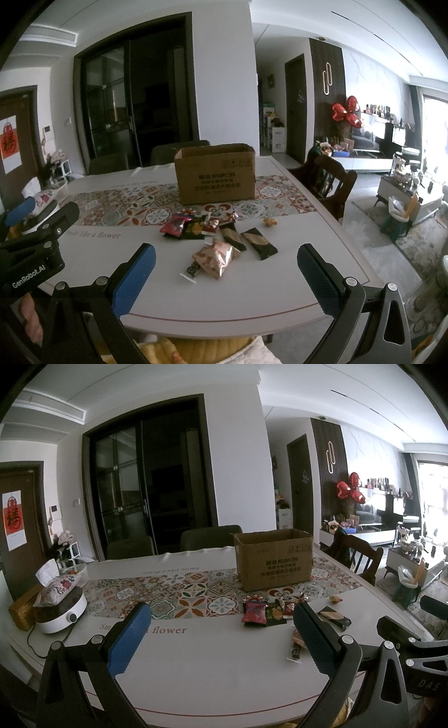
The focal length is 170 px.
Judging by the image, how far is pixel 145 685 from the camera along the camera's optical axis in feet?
0.75

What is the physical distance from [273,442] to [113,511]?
3.75 m

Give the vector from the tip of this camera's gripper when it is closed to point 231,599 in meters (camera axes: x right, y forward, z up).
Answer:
(0.029, 0.359, -0.099)

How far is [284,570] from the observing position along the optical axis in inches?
19.56

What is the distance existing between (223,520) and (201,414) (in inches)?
46.13

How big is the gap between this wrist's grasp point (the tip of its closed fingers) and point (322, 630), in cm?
7.9

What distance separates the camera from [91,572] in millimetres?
814

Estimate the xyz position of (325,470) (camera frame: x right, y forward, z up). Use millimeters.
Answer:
(1688, 2196, 1362)

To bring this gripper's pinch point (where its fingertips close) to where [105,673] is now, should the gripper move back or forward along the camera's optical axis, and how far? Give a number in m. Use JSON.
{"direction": "back", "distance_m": 0.086}

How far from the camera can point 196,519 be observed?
1800 millimetres

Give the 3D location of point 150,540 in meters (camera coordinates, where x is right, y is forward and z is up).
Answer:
(-0.441, 1.001, 0.087)

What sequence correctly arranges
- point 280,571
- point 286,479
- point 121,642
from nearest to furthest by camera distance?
point 121,642 < point 280,571 < point 286,479

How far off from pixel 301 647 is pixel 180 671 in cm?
24.4

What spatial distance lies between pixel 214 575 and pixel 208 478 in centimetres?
120.0

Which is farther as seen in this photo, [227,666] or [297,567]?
[297,567]

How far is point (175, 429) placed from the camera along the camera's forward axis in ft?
4.85

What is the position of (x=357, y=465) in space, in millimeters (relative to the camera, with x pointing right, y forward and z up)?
(2504, 2105, 1650)

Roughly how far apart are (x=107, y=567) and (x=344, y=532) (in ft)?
4.66

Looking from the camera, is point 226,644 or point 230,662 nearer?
point 230,662

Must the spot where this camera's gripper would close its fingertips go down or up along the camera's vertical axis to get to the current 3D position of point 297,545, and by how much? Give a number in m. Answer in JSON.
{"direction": "up", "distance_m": 0.061}

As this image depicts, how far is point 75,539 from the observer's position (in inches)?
63.94

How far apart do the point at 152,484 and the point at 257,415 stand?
4.430ft

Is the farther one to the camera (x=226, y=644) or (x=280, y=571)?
(x=280, y=571)

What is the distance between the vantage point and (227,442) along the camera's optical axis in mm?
1423

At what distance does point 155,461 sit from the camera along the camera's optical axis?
5.186 feet

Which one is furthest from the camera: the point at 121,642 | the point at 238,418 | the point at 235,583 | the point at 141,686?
the point at 238,418

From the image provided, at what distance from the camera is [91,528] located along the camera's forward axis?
5.312 ft
